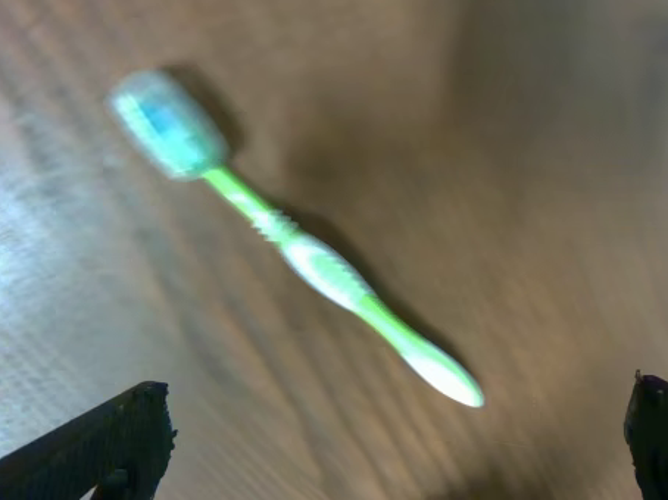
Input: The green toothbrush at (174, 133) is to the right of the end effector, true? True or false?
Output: False
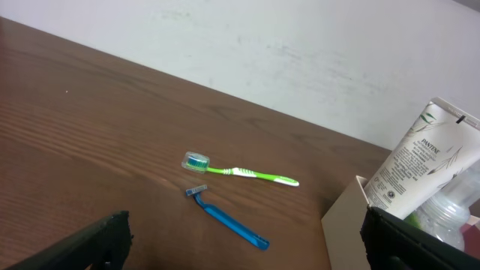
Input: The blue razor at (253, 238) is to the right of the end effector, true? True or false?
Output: True
